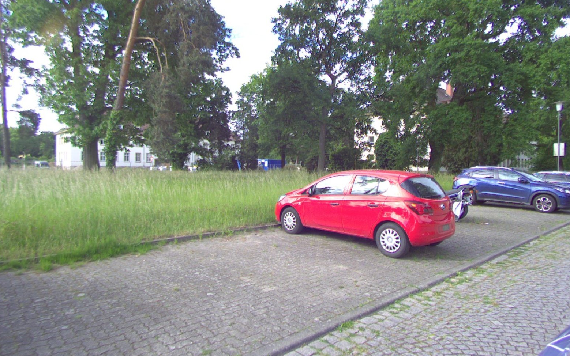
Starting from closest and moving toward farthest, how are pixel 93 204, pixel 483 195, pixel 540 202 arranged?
pixel 93 204 → pixel 540 202 → pixel 483 195

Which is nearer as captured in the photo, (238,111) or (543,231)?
(543,231)

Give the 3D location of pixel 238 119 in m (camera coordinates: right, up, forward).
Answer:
(-6.77, 8.25, 52.32)

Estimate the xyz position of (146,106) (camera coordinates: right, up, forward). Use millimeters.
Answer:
(-10607, 5262, 27200)

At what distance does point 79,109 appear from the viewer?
26781mm

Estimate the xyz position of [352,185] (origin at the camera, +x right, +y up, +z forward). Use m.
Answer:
(1.32, -0.14, 7.22)

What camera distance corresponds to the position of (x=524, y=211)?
13.3 metres

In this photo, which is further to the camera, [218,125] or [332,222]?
[218,125]

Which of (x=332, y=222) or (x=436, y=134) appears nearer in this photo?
(x=332, y=222)

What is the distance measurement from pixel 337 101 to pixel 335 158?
801 centimetres

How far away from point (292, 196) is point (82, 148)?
24501 mm

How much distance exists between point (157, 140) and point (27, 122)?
24220 mm

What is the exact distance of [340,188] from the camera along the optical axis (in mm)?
7981

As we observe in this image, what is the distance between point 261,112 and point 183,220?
4621 centimetres

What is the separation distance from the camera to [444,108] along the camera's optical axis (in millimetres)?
33156

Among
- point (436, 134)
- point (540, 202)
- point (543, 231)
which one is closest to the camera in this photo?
point (543, 231)

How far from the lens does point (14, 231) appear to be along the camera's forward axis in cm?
582

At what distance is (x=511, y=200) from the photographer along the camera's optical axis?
1436cm

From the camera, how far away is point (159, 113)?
2201cm

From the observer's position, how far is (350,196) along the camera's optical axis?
713 centimetres

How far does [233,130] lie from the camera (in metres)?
54.3

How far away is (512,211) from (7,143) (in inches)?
1650

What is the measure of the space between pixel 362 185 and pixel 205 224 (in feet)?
11.4
